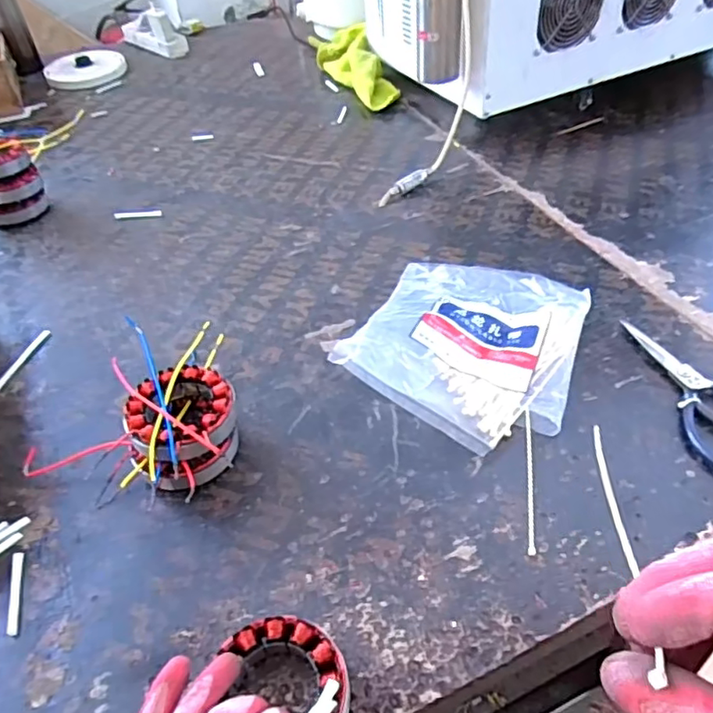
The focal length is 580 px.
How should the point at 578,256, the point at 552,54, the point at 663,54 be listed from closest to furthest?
the point at 578,256
the point at 552,54
the point at 663,54

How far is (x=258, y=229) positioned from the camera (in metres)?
0.769

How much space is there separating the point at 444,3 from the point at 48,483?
2.429 ft

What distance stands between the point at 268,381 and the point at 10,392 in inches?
9.87

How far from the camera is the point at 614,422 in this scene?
1.654ft

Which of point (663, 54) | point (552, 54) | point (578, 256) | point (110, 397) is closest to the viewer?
point (110, 397)

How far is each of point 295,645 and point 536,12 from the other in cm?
83.4

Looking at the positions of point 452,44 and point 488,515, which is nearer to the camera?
point 488,515

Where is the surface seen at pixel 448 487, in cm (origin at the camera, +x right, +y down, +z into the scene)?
(7.5, 10.7, 47.0)

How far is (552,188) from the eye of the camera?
790 millimetres

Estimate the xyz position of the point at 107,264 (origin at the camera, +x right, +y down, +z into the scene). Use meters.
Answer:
(-0.308, -0.114, 0.726)

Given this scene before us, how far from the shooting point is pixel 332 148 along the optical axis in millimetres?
927

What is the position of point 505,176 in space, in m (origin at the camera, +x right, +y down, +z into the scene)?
(0.211, -0.253, 0.819)

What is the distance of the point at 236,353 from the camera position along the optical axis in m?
0.603

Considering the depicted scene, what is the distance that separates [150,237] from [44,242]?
0.139 m

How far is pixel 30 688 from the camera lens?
0.377m

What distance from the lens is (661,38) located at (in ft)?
3.001

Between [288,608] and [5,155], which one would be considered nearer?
[288,608]

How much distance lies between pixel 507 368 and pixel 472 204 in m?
0.323

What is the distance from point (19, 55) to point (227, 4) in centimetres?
50.0

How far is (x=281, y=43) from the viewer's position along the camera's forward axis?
4.148ft

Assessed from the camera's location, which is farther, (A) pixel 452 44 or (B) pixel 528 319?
(A) pixel 452 44

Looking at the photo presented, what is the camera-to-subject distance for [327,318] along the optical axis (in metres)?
0.634
